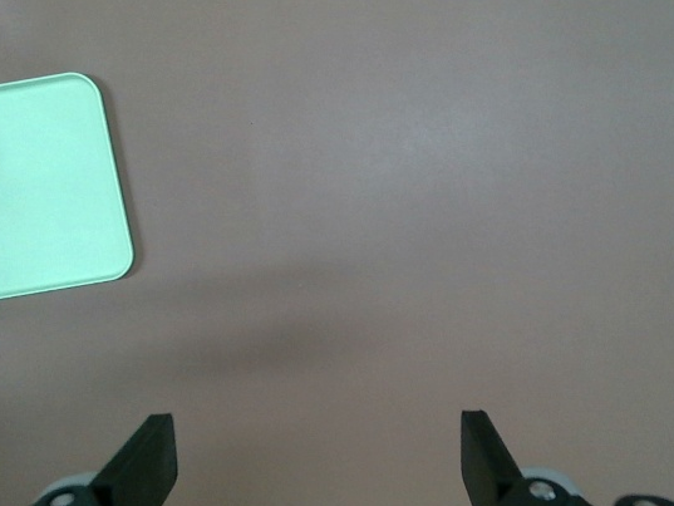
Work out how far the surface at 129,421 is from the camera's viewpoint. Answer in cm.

I'd say 66.8 centimetres.

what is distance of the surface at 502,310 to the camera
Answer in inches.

Close to 25.1 inches.

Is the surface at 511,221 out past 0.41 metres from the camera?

Yep

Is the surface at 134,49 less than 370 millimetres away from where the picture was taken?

Nope

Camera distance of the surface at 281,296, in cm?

About 64.3 centimetres.

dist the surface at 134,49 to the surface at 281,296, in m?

Estimated: 0.365 metres.

